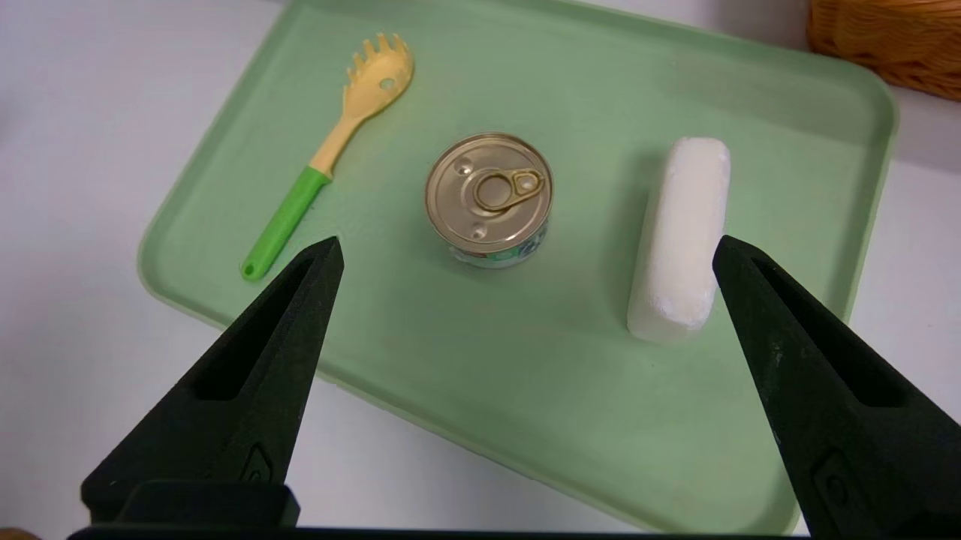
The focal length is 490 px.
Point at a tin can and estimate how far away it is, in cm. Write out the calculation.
Pixel: (489, 181)
Edge pixels: (426, 200), (551, 200)
Apparent span = 551 - 426 = 125 px
Real span ≈ 6.4 cm
Distance from the camera = focal length × real span / apparent span = 490 × 6.4 / 125 = 25.1 cm
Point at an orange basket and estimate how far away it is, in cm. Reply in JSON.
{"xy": [896, 36], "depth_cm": 23.3}
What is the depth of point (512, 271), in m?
0.270
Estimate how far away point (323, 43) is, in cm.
34.0
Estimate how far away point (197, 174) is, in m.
0.318
